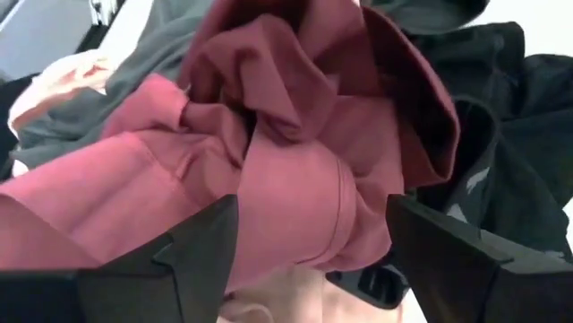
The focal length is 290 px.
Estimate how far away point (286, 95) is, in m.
0.119
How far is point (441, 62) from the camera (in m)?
0.193
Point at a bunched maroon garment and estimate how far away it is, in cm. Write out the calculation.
Pixel: (295, 152)
Endpoints: (87, 146), (456, 146)
Size in pixels = 456 - 87 = 369 px
Actual size ≈ 15.8 cm
Depth = focal length × actual size / size in pixels = 290 × 15.8 / 369 = 12.4 cm
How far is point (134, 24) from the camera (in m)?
0.299
